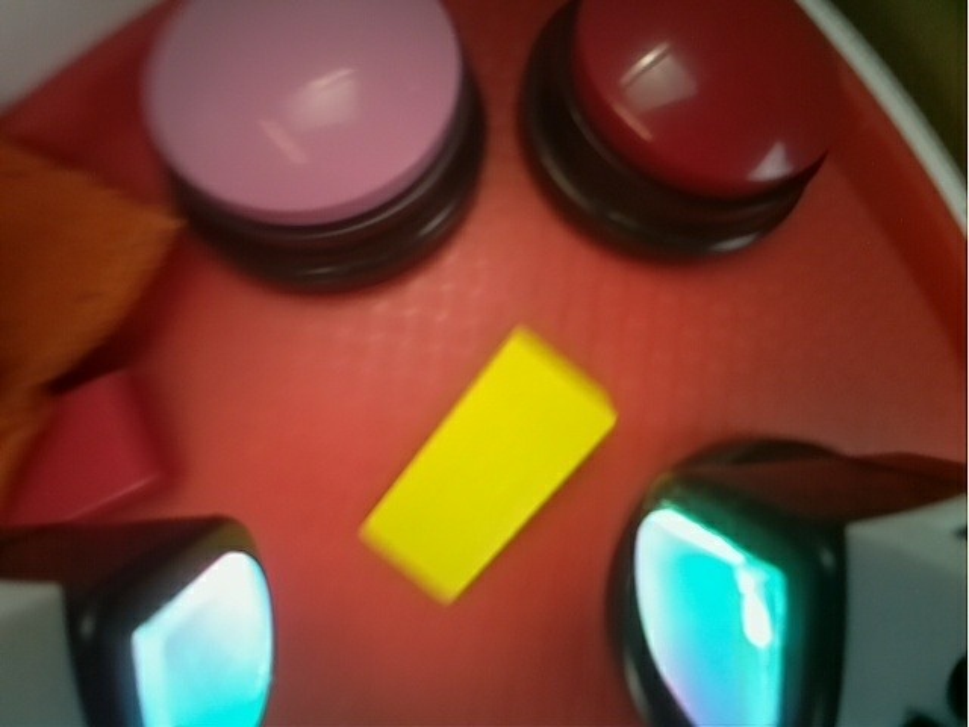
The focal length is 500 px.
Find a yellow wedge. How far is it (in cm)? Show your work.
Location: (488, 459)
Endpoints: (437, 429), (538, 509)
Apparent span = √((538 − 437)² + (509 − 429)²) = 129 px
Actual span ≈ 3.0 cm
Depth = focal length × actual span / apparent span = 500 × 3.0 / 129 = 11.6 cm
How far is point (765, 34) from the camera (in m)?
0.117
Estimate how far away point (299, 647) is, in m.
0.121
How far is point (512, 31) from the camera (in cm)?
14.6
